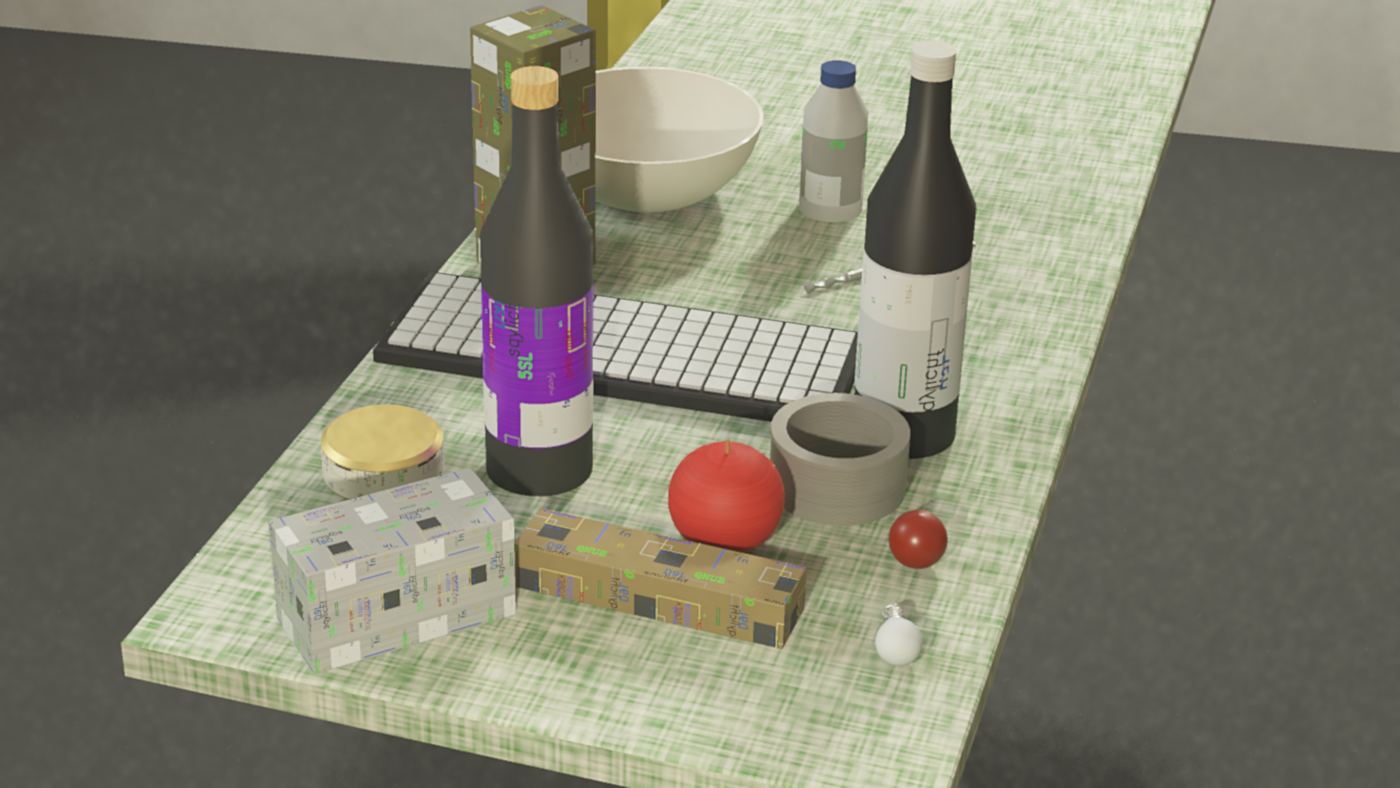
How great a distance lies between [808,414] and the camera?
1.704m

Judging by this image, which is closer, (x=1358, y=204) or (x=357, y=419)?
(x=357, y=419)

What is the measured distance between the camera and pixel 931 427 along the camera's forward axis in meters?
1.721

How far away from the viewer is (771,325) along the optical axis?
1859 mm

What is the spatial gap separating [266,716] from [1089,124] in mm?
1197

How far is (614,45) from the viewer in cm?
333.4

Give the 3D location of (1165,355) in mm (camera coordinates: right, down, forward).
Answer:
(686, -57, 3546)

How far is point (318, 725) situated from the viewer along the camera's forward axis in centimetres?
276.9

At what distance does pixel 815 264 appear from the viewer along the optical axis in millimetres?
1982

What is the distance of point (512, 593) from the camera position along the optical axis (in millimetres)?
1548

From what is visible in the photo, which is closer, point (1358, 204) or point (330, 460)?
point (330, 460)

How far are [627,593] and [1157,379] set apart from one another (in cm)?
206.3

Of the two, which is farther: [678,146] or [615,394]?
[678,146]

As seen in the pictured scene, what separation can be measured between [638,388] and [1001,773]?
1108 millimetres

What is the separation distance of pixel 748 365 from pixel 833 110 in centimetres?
30.0

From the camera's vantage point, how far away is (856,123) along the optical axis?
6.582 ft

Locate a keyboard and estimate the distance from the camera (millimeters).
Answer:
(643, 351), 1820 millimeters

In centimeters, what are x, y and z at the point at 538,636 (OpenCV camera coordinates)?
(-10.3, 15.5, 154.0)
